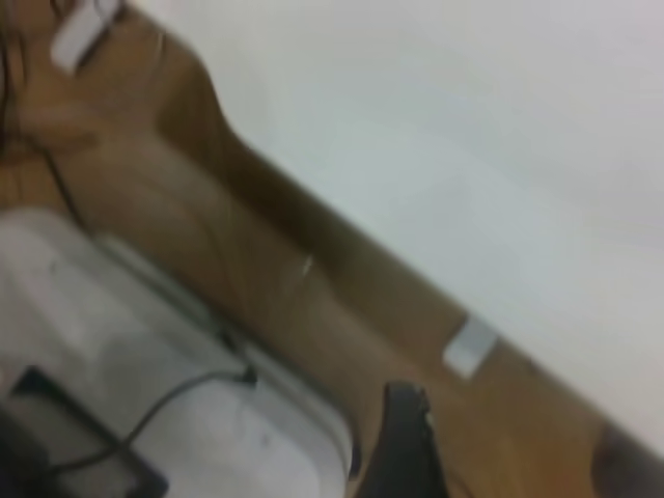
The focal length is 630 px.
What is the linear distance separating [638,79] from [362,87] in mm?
152

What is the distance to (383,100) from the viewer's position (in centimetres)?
36.2

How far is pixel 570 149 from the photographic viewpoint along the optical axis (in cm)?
35.2

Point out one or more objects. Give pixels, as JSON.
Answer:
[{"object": "similar plate", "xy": [125, 343]}]

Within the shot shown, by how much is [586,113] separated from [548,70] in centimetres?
3.3

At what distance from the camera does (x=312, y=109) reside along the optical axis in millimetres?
365

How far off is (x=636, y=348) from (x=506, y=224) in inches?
3.68

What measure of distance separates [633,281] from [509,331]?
0.231 feet

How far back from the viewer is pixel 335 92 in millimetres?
365

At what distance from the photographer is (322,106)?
36.4cm

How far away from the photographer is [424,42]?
14.30 inches

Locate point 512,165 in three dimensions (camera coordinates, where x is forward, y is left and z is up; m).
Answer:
(0.353, -0.104, 0.050)

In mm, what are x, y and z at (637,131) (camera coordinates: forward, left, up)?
(350, -171, 68)

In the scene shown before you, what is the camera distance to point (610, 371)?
0.338 m

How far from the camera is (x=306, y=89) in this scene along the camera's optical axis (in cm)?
36.6
